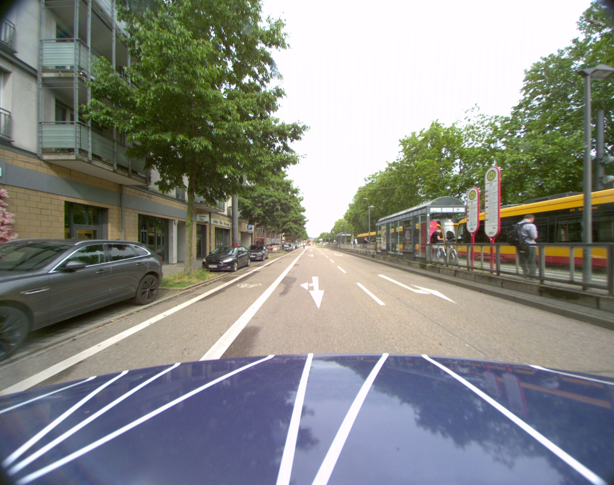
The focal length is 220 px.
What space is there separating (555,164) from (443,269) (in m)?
17.8

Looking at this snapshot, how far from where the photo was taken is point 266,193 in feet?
73.8

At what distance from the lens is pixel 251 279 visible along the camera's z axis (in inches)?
416

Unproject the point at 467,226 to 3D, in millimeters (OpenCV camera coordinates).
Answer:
(5618, -555, 7609)

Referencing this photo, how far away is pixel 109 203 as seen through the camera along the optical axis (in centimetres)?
1009

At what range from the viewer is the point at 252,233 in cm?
3470

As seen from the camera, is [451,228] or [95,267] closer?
[95,267]

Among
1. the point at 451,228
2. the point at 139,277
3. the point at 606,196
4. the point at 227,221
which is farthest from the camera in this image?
the point at 227,221

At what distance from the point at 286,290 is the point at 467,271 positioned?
20.7 feet

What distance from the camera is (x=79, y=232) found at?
9.21m

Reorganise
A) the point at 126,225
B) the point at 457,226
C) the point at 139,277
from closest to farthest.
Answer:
1. the point at 139,277
2. the point at 126,225
3. the point at 457,226

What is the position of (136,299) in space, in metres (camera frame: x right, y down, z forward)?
(-4.14, 1.38, 5.48)

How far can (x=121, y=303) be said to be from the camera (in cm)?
499

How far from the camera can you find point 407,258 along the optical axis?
1248cm

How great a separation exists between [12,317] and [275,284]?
659 cm

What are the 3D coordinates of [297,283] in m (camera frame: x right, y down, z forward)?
(-0.41, 1.74, 9.44)

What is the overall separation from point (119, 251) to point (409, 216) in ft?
40.1

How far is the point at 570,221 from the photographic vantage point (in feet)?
36.4

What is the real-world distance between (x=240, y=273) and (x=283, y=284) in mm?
4759

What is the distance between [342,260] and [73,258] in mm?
17612

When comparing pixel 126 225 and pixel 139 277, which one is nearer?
pixel 139 277

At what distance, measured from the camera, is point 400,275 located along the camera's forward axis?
10525 millimetres

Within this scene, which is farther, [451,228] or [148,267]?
[451,228]
